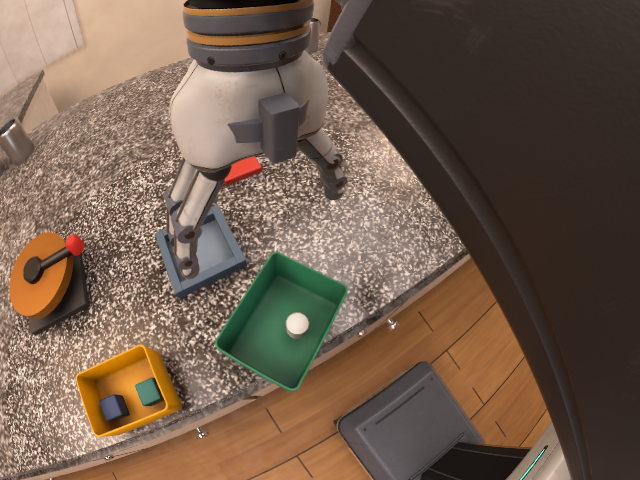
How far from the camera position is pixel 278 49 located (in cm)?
9.9

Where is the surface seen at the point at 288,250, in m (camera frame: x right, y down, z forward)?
(-0.055, 0.018, 0.501)

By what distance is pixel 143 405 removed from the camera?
31.1 cm

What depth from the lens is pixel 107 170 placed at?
1.840 ft

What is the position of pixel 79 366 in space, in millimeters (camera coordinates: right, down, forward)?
(-411, 216, 340)

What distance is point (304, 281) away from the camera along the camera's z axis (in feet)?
1.45

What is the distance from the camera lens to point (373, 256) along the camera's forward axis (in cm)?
51.2

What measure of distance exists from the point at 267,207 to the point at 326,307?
0.731 feet

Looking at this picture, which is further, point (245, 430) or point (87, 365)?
point (245, 430)

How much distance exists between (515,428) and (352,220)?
1.58 m

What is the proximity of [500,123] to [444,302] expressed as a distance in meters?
1.62

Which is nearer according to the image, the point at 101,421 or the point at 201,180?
the point at 201,180

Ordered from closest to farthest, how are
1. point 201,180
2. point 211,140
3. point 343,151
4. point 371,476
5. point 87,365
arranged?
1. point 211,140
2. point 201,180
3. point 87,365
4. point 343,151
5. point 371,476

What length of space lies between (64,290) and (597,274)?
0.58 m

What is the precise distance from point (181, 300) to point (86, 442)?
12.44 inches

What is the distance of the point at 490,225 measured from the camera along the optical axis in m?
0.04

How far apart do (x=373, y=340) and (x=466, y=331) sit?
54.4 centimetres

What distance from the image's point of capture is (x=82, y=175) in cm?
54.7

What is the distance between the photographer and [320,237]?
522mm

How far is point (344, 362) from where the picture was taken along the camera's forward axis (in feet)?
4.16

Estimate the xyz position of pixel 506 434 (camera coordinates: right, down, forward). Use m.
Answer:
(1.007, 1.050, 1.082)

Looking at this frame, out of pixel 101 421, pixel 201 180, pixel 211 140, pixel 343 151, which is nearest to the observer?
pixel 211 140

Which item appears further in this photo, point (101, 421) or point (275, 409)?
point (275, 409)
